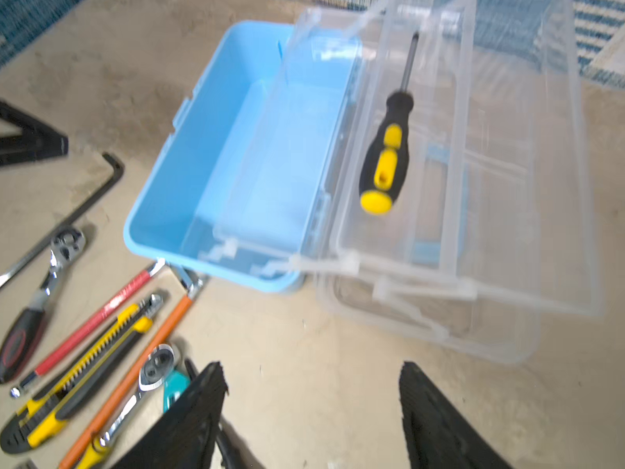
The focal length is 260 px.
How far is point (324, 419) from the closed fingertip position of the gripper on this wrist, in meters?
0.16

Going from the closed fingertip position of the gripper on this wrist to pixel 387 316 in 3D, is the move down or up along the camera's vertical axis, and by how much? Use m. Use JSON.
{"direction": "down", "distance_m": 0.022}

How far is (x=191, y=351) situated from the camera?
0.826 ft

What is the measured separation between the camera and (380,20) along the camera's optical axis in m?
0.24

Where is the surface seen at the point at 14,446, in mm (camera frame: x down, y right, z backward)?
(166, -250, -223)

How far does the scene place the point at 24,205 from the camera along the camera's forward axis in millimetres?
330

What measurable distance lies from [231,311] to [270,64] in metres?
0.28

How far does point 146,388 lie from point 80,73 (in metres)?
0.46

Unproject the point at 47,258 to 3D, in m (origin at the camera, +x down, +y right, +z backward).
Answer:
(0.026, -0.303, -0.301)

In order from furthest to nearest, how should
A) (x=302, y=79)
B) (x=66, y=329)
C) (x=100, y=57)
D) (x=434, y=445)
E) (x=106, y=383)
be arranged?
(x=100, y=57), (x=302, y=79), (x=66, y=329), (x=106, y=383), (x=434, y=445)

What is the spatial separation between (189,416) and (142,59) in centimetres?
50.7

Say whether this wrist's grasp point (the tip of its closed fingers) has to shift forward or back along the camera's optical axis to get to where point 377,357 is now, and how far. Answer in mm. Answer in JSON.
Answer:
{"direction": "forward", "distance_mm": 141}

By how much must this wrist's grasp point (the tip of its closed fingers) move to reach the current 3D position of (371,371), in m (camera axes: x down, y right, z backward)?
(0.063, 0.053, -0.138)

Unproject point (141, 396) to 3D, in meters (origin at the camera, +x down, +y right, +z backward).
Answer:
(0.134, -0.151, -0.234)

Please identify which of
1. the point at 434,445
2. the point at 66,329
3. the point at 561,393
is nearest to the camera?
the point at 434,445

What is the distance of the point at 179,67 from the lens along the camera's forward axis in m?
0.39

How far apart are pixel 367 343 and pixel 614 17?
43.4cm

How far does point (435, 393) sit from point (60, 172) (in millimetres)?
467

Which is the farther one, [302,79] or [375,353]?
[302,79]

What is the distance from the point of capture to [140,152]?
1.121 feet

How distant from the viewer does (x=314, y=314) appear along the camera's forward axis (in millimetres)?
253

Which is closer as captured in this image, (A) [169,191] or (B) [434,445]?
(B) [434,445]

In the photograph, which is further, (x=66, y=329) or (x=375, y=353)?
(x=66, y=329)

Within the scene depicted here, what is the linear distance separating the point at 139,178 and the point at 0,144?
0.16 meters

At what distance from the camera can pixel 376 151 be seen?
0.15 metres

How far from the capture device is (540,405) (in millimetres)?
214

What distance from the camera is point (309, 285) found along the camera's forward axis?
0.864ft
